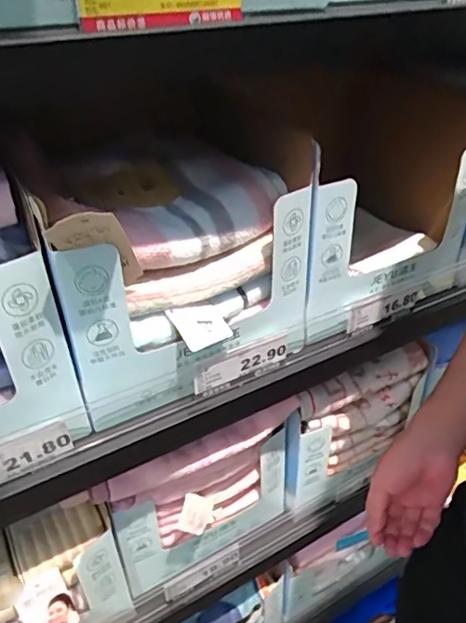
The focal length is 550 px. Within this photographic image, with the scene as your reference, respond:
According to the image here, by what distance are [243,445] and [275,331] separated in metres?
0.125

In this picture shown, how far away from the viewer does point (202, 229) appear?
41.0 centimetres

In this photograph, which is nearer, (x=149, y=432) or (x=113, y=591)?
(x=149, y=432)

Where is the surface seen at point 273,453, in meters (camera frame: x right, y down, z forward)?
(0.045, 0.155, 0.585)

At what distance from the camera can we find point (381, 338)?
530mm

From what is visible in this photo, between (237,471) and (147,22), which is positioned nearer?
(147,22)

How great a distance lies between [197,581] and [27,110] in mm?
502

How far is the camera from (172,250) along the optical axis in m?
0.391

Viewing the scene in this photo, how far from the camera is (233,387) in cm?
46.3

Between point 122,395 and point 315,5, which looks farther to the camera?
point 122,395

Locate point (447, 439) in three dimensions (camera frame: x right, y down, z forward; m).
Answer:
(0.221, 0.131, 0.545)

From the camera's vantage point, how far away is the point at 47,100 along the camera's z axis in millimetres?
314

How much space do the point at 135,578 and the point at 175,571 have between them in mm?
50

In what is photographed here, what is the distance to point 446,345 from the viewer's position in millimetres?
658

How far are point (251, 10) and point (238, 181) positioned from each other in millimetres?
141

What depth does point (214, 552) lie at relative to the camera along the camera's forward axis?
2.026 ft

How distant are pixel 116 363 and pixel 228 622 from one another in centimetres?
48.4

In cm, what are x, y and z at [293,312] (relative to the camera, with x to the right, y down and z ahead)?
(5.2, 0.1, 46.5)

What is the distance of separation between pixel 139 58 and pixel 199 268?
157mm

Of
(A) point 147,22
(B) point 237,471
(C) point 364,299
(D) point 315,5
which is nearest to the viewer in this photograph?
(A) point 147,22

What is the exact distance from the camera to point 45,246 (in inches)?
13.09

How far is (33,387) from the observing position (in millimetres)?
371

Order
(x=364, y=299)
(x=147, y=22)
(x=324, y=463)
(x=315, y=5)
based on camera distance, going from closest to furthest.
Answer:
1. (x=147, y=22)
2. (x=315, y=5)
3. (x=364, y=299)
4. (x=324, y=463)
